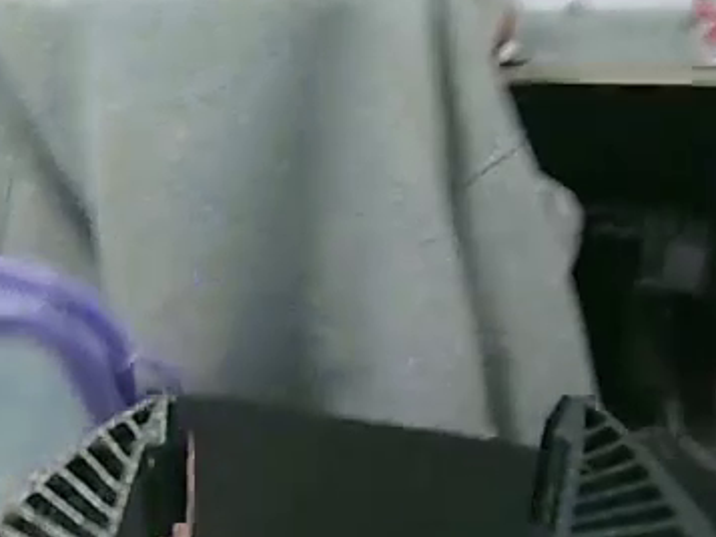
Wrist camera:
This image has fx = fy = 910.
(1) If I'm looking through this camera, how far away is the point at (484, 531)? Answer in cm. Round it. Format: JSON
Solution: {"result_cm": 41}
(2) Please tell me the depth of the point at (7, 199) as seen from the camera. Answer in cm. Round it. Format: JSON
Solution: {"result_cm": 70}
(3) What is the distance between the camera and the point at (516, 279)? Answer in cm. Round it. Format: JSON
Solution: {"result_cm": 60}
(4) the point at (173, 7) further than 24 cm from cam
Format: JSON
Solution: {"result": true}
